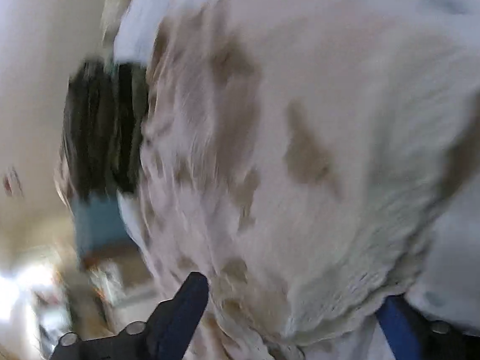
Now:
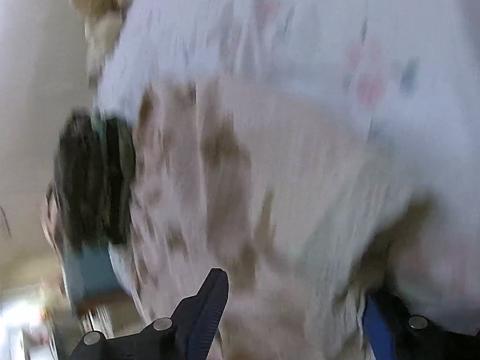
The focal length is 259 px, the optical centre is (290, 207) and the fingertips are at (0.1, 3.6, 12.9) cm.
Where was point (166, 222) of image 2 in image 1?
[174, 153]
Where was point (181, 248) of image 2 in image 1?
[188, 179]
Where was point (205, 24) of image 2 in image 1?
out of view
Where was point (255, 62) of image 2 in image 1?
out of view
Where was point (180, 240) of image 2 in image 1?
[187, 170]
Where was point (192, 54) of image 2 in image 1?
out of view
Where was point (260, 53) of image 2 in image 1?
out of view
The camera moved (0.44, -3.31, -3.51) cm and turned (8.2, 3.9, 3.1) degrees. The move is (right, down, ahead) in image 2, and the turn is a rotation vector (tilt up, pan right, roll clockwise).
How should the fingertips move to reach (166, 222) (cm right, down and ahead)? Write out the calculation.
Same point in image 1: (174, 153)
Lens distortion: too large to triangulate
Depth ≈ 29.1 cm
Right of the camera ≈ -15.2 cm
Down from the camera ≈ 1.9 cm
Offset = (right, down, depth) − fingertips = (-15.2, 1.9, 29.1) − (0.1, 3.6, 12.9) = (-15.3, -1.7, 16.2) cm
Would the fingertips close on that exact spot? no
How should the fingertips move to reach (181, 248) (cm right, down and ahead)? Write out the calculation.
Same point in image 1: (188, 179)
Lens distortion: too large to triangulate
Depth ≈ 27.5 cm
Right of the camera ≈ -12.5 cm
Down from the camera ≈ 4.7 cm
Offset = (right, down, depth) − fingertips = (-12.5, 4.7, 27.5) − (0.1, 3.6, 12.9) = (-12.6, 1.1, 14.6) cm
Would the fingertips close on that exact spot? no
